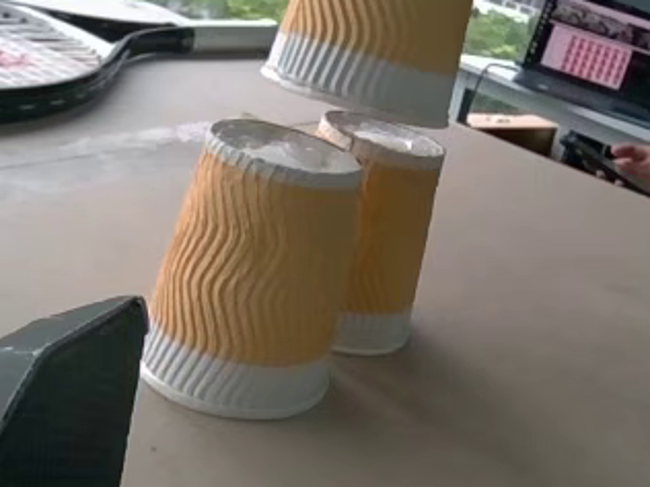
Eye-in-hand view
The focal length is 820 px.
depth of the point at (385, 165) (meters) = 0.304
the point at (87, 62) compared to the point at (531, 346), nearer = point at (531, 346)
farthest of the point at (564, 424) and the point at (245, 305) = point at (564, 424)
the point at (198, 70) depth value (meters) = 0.737
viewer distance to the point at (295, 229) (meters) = 0.264
